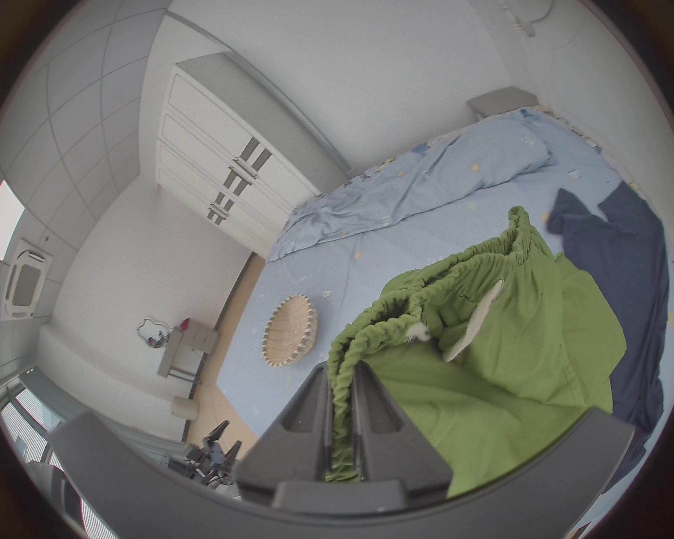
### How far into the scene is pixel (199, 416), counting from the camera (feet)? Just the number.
6.4

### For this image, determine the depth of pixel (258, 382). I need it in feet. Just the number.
2.2

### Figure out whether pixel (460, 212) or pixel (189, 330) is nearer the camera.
pixel (460, 212)

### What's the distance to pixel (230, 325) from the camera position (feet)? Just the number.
9.0

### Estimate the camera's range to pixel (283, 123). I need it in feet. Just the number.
3.8

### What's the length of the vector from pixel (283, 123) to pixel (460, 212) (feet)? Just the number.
4.6

